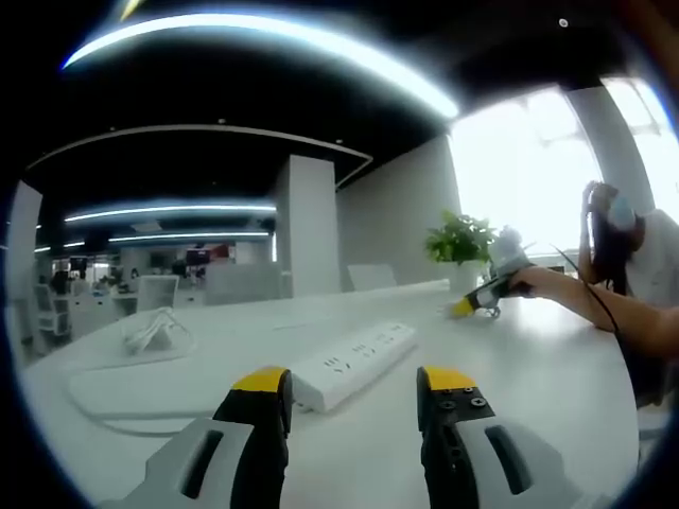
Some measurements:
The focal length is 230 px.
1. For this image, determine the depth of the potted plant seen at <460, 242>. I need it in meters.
0.8 m
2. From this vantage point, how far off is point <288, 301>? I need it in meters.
1.0 m
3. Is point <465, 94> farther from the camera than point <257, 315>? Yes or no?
yes
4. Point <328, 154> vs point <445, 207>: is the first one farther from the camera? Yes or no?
yes
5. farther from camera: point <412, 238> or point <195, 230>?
point <195, 230>
